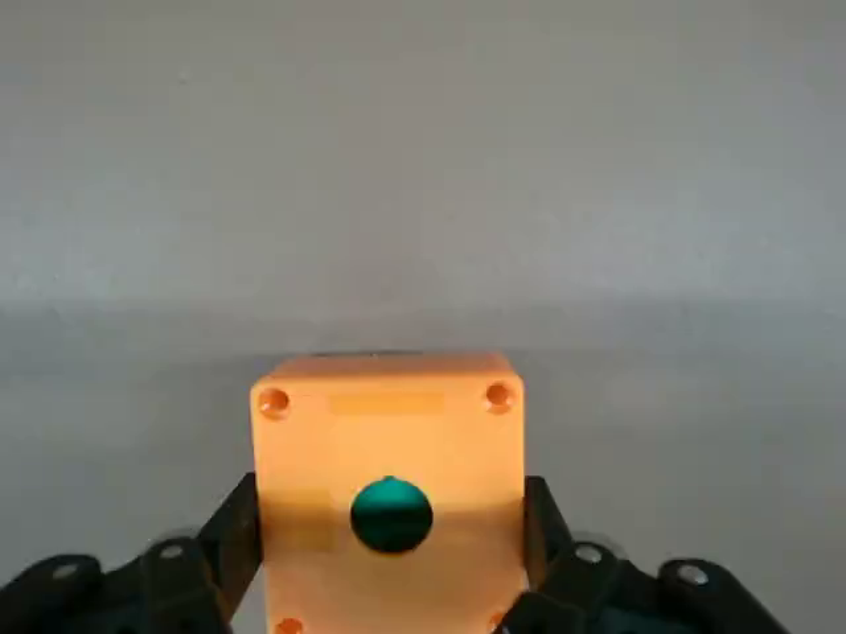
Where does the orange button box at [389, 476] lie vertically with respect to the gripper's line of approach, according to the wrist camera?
up 0.014 m
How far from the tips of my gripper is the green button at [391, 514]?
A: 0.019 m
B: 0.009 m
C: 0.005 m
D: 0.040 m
A: 0.019 m
